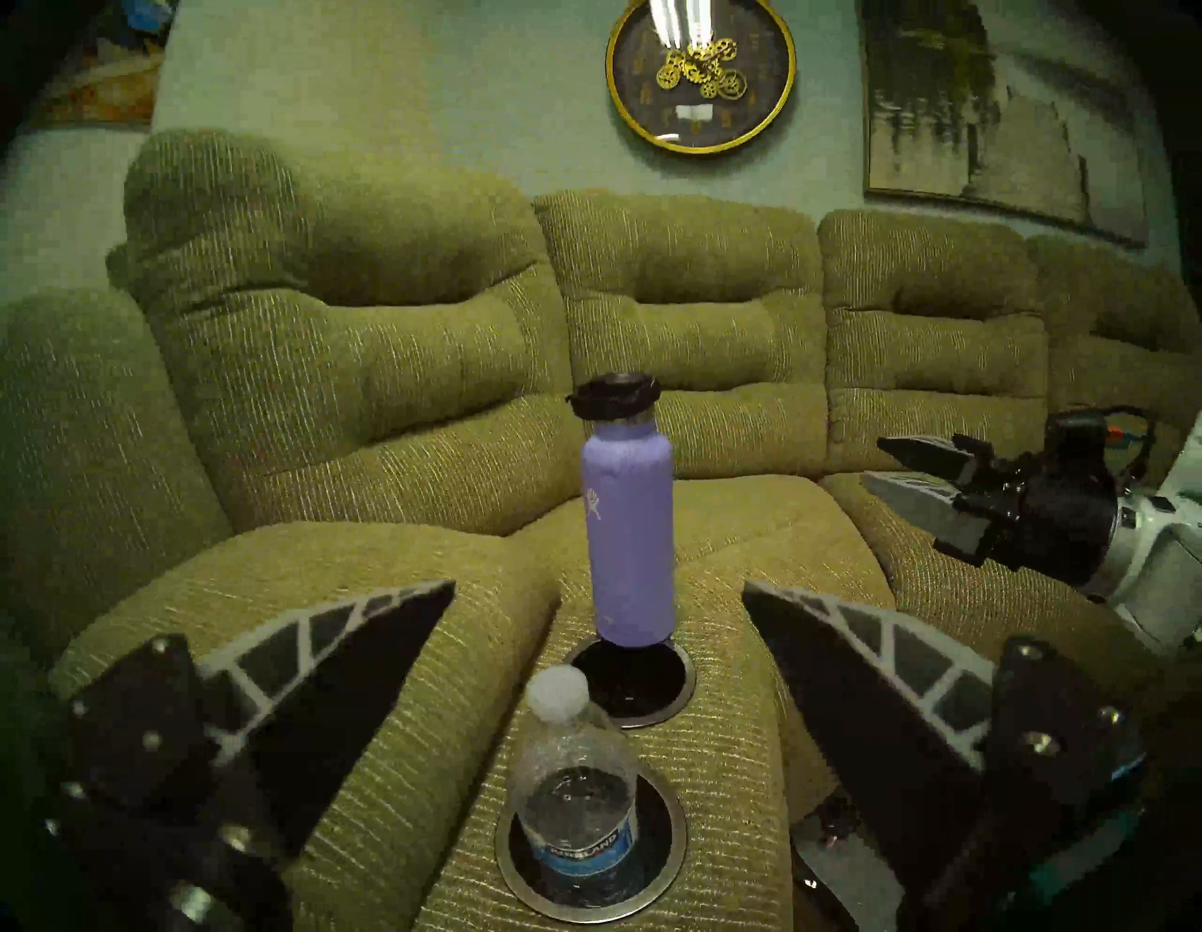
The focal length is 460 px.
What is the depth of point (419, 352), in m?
0.673
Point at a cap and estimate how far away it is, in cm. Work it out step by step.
Location: (615, 396)
Edges: (572, 407), (659, 385)
Span in pixels = √((659 − 572)² + (407 − 385)²) = 90 px
Physical span ≈ 6.7 cm
Depth = focal length × physical span / span in pixels = 460 × 6.7 / 90 = 34.2 cm
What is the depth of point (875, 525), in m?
0.759
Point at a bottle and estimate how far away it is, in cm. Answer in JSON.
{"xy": [627, 454], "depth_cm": 34.1}
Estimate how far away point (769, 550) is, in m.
0.653
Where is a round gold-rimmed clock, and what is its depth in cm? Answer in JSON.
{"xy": [698, 73], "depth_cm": 127.8}
